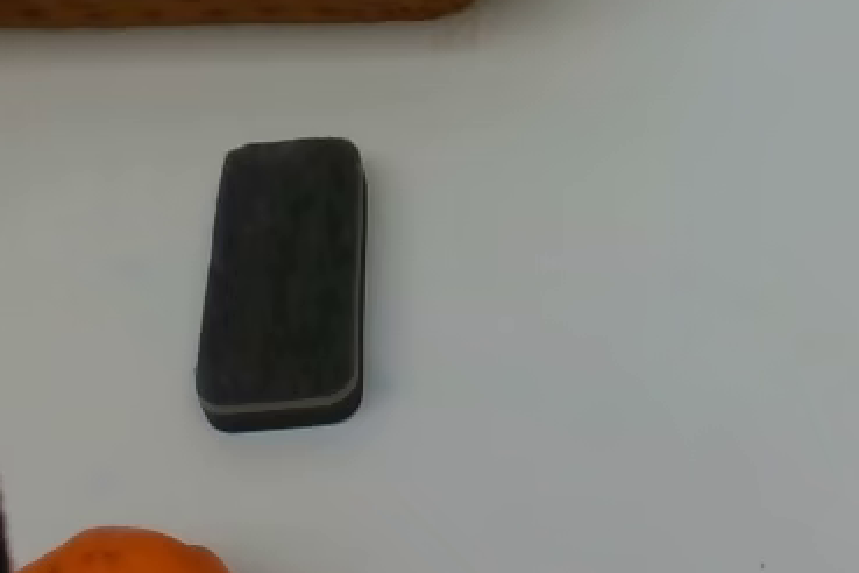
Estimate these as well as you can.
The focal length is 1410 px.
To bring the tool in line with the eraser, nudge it left.
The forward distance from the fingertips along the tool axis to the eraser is 0.30 metres.
